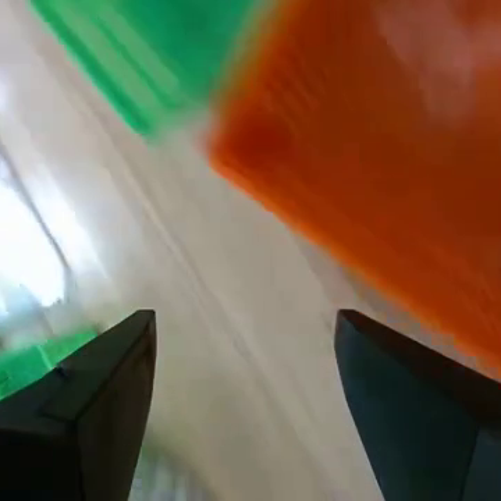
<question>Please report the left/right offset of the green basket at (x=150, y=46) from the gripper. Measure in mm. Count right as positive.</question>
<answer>-49</answer>
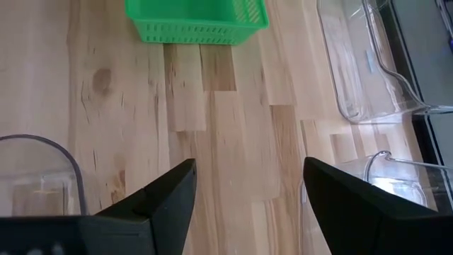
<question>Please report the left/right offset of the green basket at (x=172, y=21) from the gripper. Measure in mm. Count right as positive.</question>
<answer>-71</answer>
